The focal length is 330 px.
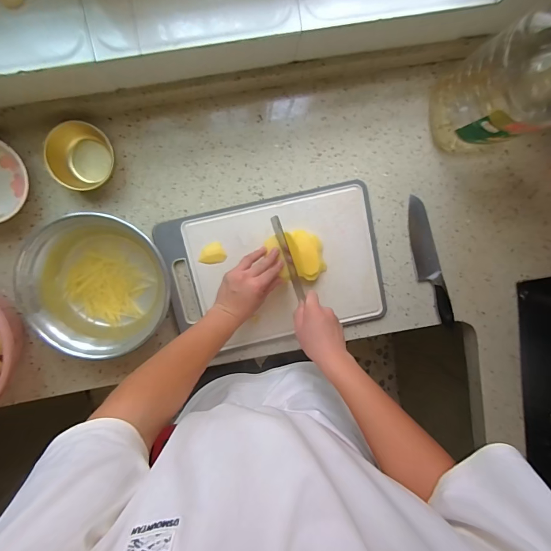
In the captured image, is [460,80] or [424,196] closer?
[460,80]

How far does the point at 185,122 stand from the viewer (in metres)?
0.625

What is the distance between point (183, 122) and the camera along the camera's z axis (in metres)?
0.624

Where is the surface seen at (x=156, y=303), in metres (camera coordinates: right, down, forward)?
(-0.234, 0.055, 0.649)

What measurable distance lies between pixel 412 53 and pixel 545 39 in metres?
0.230

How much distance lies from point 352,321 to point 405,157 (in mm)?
345

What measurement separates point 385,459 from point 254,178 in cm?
51.4

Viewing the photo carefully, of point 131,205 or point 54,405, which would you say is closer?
point 131,205

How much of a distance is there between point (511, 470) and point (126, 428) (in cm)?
39.0

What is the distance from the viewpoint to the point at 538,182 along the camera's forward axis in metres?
0.678

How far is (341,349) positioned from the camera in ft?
1.769

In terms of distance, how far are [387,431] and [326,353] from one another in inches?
5.46

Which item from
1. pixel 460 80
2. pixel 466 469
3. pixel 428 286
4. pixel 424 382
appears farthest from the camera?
pixel 424 382

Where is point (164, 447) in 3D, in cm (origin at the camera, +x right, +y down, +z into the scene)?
(-11.7, 18.0, 34.6)

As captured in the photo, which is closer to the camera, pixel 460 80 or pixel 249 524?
pixel 249 524

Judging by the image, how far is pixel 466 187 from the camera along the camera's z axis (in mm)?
674

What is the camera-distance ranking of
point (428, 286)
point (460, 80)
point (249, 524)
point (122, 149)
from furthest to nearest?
point (428, 286) → point (122, 149) → point (460, 80) → point (249, 524)

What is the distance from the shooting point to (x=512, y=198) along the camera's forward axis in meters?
0.682

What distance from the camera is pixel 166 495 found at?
27.3 cm

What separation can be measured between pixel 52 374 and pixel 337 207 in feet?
2.202

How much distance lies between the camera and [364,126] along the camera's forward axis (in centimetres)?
64.4

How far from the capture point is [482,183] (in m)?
0.677

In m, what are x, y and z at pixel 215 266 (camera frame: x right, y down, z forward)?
(-0.119, -0.019, 0.659)
